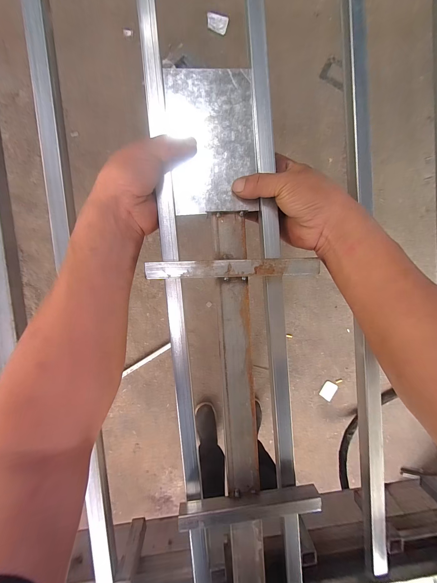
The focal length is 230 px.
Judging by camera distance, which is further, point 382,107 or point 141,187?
point 382,107

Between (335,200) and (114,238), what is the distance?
8.89 inches

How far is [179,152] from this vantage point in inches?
9.92

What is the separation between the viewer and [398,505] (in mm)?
386

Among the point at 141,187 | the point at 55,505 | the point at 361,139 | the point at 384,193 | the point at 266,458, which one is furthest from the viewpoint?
the point at 384,193

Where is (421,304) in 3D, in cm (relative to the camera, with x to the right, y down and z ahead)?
(18.1, 1.2, 20.6)

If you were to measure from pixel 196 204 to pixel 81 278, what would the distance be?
5.81 inches

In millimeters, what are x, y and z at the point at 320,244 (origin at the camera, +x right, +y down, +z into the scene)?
(112, -52, 254)

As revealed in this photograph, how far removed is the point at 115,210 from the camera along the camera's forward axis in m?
0.233

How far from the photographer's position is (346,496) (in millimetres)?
382

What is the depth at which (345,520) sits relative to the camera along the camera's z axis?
36.5 centimetres

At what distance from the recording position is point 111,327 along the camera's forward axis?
23.5cm

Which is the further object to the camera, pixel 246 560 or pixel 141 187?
pixel 246 560

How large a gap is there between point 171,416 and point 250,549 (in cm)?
90.5

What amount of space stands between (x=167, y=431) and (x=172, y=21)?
1844mm

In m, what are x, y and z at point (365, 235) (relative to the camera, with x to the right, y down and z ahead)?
(0.144, -0.055, 0.226)

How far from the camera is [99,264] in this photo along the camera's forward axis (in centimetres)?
22.8

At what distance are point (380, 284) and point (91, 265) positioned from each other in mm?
277

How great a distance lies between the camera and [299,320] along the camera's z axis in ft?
3.621

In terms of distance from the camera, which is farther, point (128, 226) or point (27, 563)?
point (128, 226)

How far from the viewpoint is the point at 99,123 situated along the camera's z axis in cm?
105.1

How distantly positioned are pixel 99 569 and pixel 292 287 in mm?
995

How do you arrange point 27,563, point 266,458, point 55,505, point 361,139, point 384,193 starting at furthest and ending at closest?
1. point 384,193
2. point 266,458
3. point 361,139
4. point 55,505
5. point 27,563
